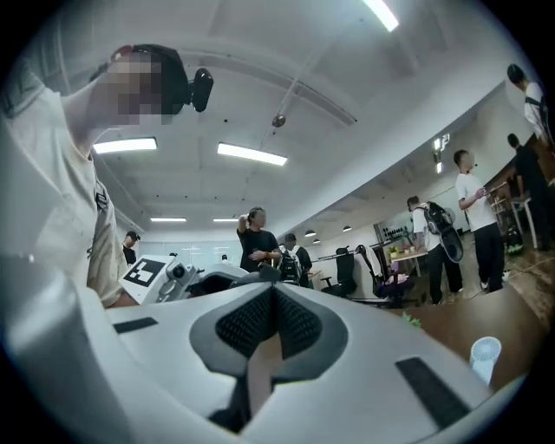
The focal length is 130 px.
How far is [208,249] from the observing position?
483.2 centimetres

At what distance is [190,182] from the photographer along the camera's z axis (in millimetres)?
3488

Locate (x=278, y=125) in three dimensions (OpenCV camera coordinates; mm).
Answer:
(51, -1278, 1577)

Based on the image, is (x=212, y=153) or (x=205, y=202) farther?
(x=205, y=202)

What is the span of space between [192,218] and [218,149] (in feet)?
14.074

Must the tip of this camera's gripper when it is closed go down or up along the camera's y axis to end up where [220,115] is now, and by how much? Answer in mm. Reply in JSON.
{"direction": "up", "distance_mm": 1918}

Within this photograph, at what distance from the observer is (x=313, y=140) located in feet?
9.029

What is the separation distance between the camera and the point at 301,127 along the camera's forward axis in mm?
2364

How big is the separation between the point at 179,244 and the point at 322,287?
5.176 m

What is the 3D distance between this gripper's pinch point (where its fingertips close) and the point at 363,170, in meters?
2.754

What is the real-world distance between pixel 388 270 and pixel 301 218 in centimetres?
251.9

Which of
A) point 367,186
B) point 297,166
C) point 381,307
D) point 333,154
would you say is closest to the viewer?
point 381,307

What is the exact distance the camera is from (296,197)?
3.974 metres

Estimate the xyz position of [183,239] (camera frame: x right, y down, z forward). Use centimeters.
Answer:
(-363.2, 86.1, 452.3)

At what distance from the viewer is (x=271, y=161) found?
222.8 centimetres

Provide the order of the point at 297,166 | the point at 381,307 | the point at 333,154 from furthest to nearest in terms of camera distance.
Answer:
the point at 297,166
the point at 333,154
the point at 381,307

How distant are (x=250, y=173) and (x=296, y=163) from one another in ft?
4.378

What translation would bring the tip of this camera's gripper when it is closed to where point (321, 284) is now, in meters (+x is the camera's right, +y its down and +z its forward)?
(1.120, 1.539, 2.751)

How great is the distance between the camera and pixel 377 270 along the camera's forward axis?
4.840ft

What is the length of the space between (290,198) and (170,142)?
142.08 inches

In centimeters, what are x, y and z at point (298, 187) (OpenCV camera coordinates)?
(71.1, -91.6, 383.9)

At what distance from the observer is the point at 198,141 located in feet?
7.647

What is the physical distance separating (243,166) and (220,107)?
167.2 cm

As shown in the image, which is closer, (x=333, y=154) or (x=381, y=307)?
(x=381, y=307)

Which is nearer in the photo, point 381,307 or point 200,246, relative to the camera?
point 381,307

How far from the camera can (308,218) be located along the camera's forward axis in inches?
139.67

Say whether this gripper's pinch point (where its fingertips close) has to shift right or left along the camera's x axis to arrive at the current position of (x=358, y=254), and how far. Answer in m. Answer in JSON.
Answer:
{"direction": "right", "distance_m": 1.507}
